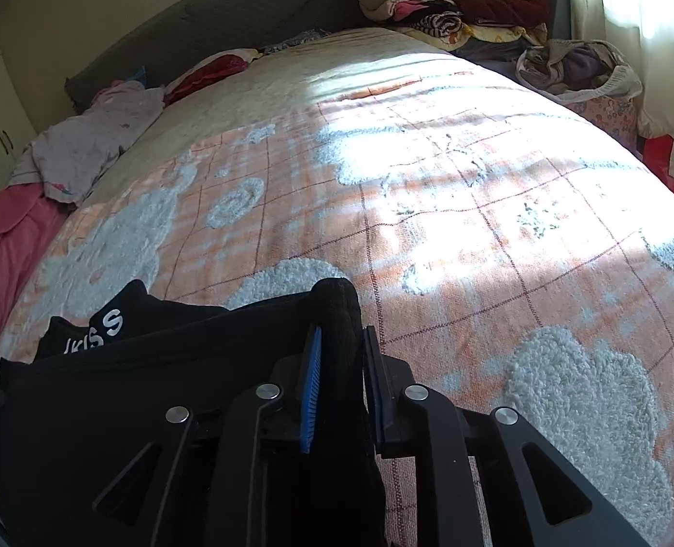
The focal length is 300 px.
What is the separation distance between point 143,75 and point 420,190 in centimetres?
196.5

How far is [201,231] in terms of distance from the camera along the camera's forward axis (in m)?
0.24

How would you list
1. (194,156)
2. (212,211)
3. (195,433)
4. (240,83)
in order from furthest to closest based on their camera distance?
(240,83) → (194,156) → (212,211) → (195,433)

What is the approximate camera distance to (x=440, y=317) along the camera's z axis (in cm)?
13.7

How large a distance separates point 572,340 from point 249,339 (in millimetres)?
154

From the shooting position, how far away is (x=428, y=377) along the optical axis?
0.12m

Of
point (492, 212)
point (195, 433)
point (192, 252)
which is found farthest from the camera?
point (192, 252)

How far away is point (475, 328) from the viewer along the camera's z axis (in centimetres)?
12.7

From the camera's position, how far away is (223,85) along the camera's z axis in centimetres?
84.9

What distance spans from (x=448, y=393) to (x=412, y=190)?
14.2 cm

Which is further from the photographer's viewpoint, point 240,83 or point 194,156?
point 240,83

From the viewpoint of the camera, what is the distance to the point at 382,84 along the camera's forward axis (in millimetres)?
385

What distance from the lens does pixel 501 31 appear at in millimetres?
827

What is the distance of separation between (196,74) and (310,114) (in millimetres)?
1165

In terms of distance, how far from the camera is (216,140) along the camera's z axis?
40.3 centimetres

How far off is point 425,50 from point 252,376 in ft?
2.36

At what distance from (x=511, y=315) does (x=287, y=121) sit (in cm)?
37.3

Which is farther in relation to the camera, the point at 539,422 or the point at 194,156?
the point at 194,156

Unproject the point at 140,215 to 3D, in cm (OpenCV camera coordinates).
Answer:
(-24.9, -7.1, 31.0)

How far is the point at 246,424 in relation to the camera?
0.204 ft

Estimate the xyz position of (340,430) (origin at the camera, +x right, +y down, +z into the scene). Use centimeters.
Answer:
(0.1, 5.4, 9.1)

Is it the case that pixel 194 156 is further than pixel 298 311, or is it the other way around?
pixel 194 156

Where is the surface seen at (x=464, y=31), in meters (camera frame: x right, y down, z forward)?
(0.533, -1.009, 0.845)
